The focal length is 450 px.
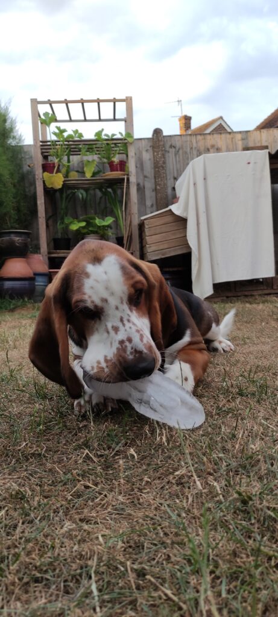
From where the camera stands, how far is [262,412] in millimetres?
1849

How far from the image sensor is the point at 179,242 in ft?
22.9

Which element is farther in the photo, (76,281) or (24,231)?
(24,231)

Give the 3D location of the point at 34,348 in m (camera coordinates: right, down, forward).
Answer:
(-0.49, 0.19, 2.08)

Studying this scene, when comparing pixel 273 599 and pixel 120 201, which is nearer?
pixel 273 599

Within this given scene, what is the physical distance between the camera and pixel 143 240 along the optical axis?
7.67 meters

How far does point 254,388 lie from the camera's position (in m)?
2.17

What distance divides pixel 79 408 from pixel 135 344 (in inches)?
20.5

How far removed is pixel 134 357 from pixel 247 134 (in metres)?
8.22

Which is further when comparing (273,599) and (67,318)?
(67,318)

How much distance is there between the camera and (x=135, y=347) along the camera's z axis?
168 centimetres

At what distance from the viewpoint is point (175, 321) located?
2.32m

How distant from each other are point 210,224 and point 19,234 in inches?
127

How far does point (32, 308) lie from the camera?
23.0 feet

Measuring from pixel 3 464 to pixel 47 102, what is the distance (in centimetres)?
753

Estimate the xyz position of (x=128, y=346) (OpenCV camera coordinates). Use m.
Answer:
(-0.04, 0.14, 1.69)

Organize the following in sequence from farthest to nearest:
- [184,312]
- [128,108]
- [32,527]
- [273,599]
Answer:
[128,108] > [184,312] > [32,527] > [273,599]

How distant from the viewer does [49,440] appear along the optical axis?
174cm

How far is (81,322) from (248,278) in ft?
17.6

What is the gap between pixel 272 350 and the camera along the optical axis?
317 cm

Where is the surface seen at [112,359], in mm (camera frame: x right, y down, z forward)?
(-100, 192, 1694)

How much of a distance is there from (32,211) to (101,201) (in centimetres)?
138

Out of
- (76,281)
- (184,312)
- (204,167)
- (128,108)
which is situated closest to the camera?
(76,281)
